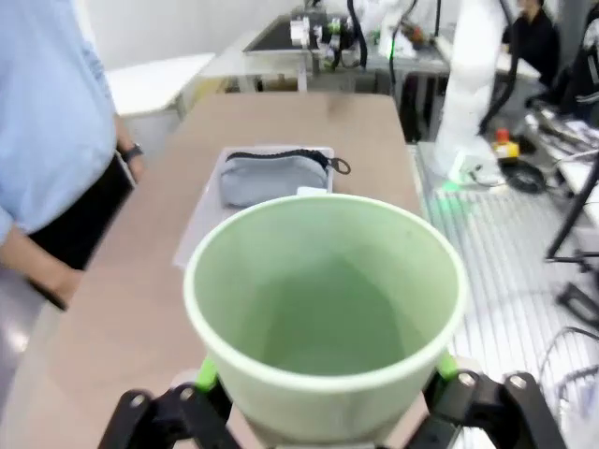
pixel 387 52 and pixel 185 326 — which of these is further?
pixel 387 52

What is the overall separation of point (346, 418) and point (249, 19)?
11.662 ft

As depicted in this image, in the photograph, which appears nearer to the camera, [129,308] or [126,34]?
[129,308]

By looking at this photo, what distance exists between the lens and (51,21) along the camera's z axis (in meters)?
0.410

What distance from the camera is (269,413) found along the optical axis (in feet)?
0.279

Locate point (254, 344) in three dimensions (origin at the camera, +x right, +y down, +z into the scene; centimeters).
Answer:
(-2.1, 5.2, 14.6)

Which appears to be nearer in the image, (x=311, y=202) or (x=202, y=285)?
(x=202, y=285)

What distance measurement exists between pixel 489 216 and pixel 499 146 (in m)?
0.270

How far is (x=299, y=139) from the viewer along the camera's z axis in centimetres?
75.8

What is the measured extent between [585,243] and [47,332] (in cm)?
216.7

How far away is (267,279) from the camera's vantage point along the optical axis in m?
0.141

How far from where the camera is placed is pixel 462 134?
2.519 ft

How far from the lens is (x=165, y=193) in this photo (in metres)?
0.653

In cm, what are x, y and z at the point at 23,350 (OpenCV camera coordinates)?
(-138.7, 60.6, 121.4)

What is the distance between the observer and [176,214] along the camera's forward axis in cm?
60.8

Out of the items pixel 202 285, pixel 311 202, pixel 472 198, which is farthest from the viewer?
pixel 472 198

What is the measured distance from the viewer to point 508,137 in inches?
35.35

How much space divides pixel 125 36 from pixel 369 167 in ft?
6.656

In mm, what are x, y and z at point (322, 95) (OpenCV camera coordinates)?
(64, -383, 920)

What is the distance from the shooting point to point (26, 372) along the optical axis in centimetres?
113.2

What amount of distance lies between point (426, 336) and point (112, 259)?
0.568 metres

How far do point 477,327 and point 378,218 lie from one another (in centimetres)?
57.2

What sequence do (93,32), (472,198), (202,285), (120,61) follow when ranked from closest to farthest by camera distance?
(202,285) < (472,198) < (93,32) < (120,61)
